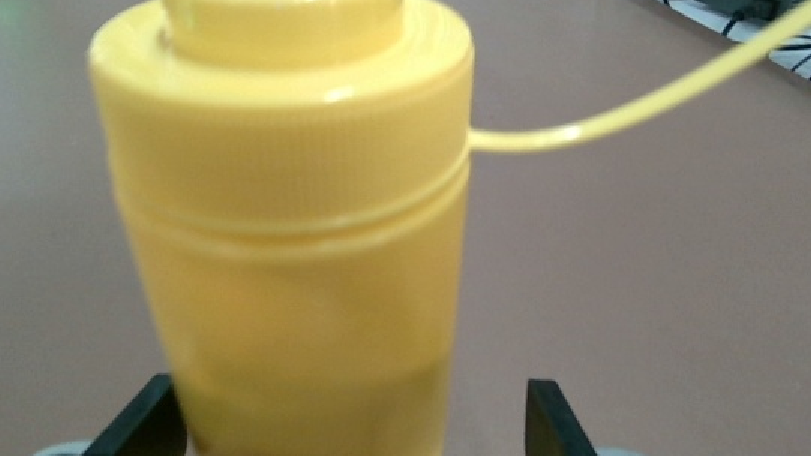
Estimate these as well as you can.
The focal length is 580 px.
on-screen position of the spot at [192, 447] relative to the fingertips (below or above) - below
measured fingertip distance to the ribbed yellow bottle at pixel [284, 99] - 112mm
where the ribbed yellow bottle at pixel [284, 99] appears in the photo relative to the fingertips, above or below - above
